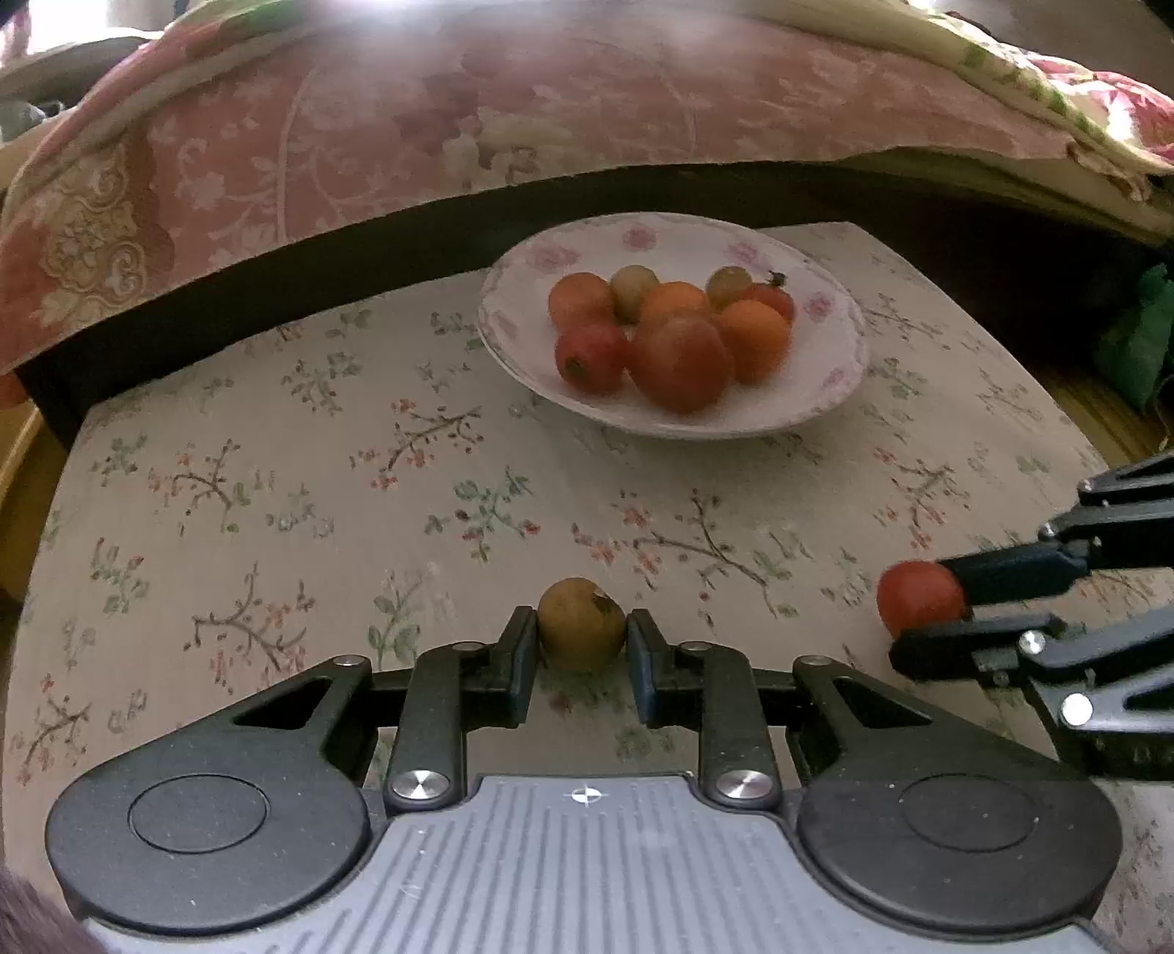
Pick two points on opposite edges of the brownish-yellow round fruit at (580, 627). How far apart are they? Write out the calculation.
True size ≈ 2.7 cm
Endpoints: (580, 577), (580, 673)
Apparent size = 673 - 577 = 96 px
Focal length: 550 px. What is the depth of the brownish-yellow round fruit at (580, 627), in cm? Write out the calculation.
Depth = focal length · true size / apparent size = 550 · 2.7 / 96 = 15.5 cm
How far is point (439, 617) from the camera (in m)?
0.176
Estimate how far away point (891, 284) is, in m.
0.309
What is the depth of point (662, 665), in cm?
11.1
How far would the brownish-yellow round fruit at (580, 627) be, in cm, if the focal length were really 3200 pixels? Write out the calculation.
Depth = focal length · true size / apparent size = 3200 · 2.7 / 96 = 90.0 cm
